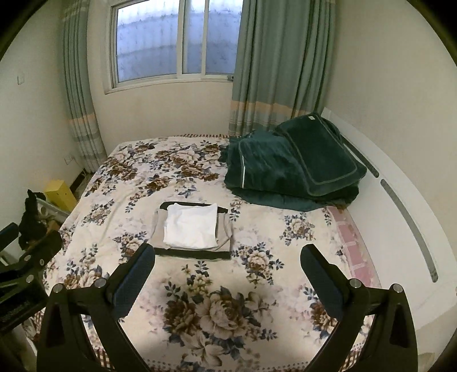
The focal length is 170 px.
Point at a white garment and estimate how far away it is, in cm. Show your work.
Location: (189, 226)
Edges: (164, 226), (216, 226)
Size in pixels = 216 − 164 = 52 px
Physical size ≈ 23.7 cm
Depth = focal length × physical size / size in pixels = 170 × 23.7 / 52 = 77.5 cm
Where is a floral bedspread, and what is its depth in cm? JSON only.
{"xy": [251, 312], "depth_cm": 63.6}
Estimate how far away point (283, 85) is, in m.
1.370
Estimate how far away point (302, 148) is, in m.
1.060
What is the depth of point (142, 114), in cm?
152.7
